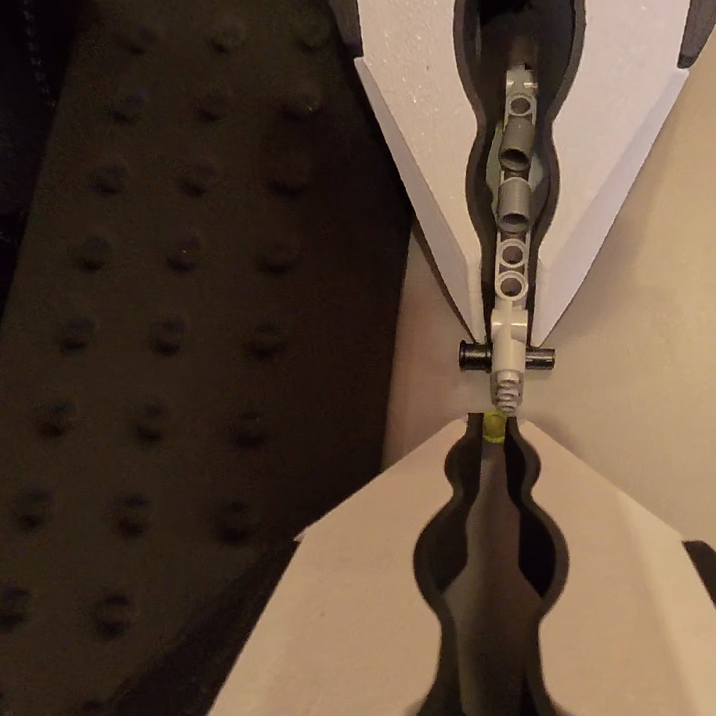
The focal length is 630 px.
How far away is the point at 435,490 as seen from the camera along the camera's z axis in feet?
0.336

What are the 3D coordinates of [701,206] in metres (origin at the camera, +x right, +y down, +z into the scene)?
(0.092, -0.040, 0.163)

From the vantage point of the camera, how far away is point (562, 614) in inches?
2.88

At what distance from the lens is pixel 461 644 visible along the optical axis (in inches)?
5.29

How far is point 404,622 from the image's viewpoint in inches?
2.99

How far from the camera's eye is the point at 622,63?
122 mm

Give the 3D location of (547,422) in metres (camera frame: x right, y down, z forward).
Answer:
(0.048, 0.016, 0.151)

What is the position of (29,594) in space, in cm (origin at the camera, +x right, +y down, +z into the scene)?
(-6.9, 5.3, 14.9)

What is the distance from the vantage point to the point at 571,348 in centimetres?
15.7

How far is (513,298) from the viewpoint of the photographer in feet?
0.467

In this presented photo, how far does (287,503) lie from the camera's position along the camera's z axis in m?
0.142

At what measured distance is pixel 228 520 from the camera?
14.3cm
